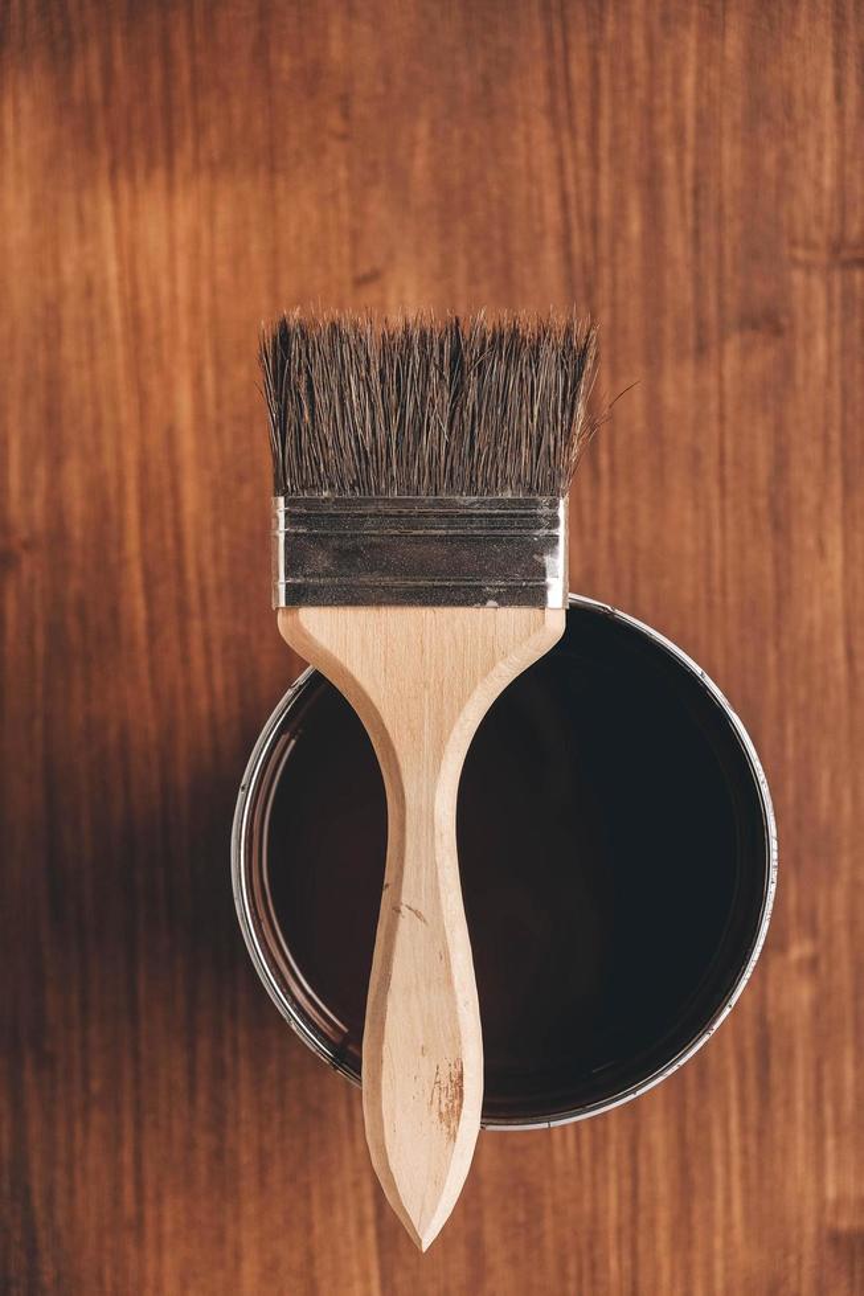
What's the distance between the metal paint can rim seen at x=271, y=967 and the paint brush seen at x=420, y=644? Say it as you would aloud.
Answer:
Three inches
Which has the larger distance to the camera, the metal ferrule or the paint can?
Answer:
The paint can
Check whether the distance from the camera to the brush bristle exceeds 10 inches.
Answer:
Yes
Where along the depth axis is the metal paint can rim, counting from the camera? Say it as you would aloud.
Answer:
Sixteen inches
